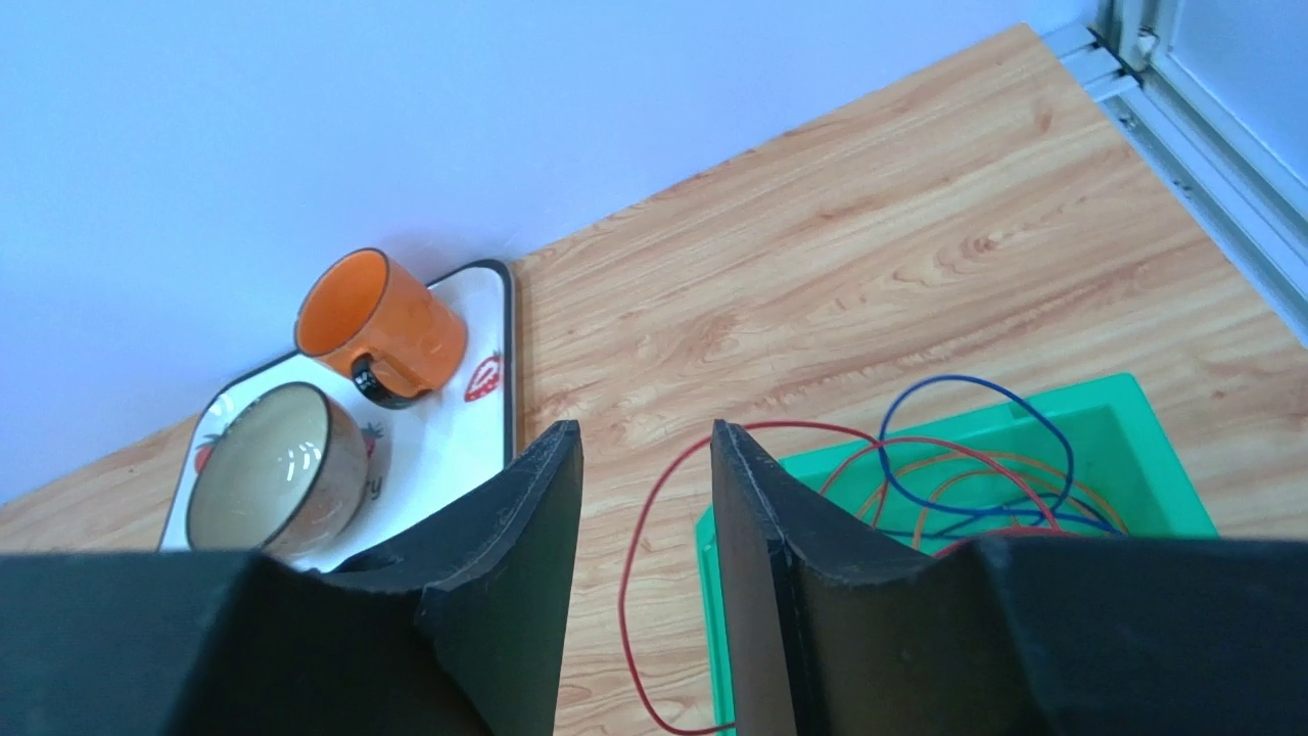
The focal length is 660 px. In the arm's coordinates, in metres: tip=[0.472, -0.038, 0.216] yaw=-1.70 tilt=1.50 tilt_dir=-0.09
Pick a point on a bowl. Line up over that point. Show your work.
Bowl: at (283, 476)
Where the gripper would land: (843, 630)
Error right in the image ≈ -0.376 m
Error up in the image ≈ 0.136 m
Image right, in the arm's axes = (cos(yaw), sin(yaw)) = (cos(-1.70), sin(-1.70)) = (-0.129, -0.992)
Image up, in the arm's axes = (-sin(yaw), cos(yaw)) = (0.992, -0.129)
Move = error right · image right + error up · image up = -0.376 · (-0.129, -0.992) + 0.136 · (0.992, -0.129) = (0.183, 0.355) m
Goal = tip + move = (0.472, -0.038) + (0.183, 0.355) = (0.655, 0.317) m
Length of the move = √(0.183² + 0.355²) = 0.399 m
Lined up to begin with (within 0.02 m)? 0.399 ≥ 0.02, so no
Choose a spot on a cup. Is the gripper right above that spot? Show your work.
Cup: at (379, 330)
Where the gripper would land: (843, 630)
Error right in the image ≈ -0.248 m
Error up in the image ≈ 0.193 m
Image right, in the arm's axes = (cos(yaw), sin(yaw)) = (cos(-1.70), sin(-1.70)) = (-0.129, -0.992)
Image up, in the arm's axes = (-sin(yaw), cos(yaw)) = (0.992, -0.129)
Move = error right · image right + error up · image up = -0.248 · (-0.129, -0.992) + 0.193 · (0.992, -0.129) = (0.223, 0.221) m
Goal = tip + move = (0.472, -0.038) + (0.223, 0.221) = (0.695, 0.183) m
Length of the move = √(0.223² + 0.221²) = 0.314 m
Lined up (within 0.02 m)? 0.314 ≥ 0.02, so no
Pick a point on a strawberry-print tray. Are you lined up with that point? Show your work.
Strawberry-print tray: at (442, 443)
Where the gripper would land: (843, 630)
Error right in the image ≈ -0.253 m
Error up in the image ≈ 0.149 m
Image right, in the arm's axes = (cos(yaw), sin(yaw)) = (cos(-1.70), sin(-1.70)) = (-0.129, -0.992)
Image up, in the arm's axes = (-sin(yaw), cos(yaw)) = (0.992, -0.129)
Move = error right · image right + error up · image up = -0.253 · (-0.129, -0.992) + 0.149 · (0.992, -0.129) = (0.180, 0.232) m
Goal = tip + move = (0.472, -0.038) + (0.180, 0.232) = (0.652, 0.194) m
Length of the move = √(0.180² + 0.232²) = 0.294 m
Lined up (within 0.02 m)? 0.294 ≥ 0.02, so no
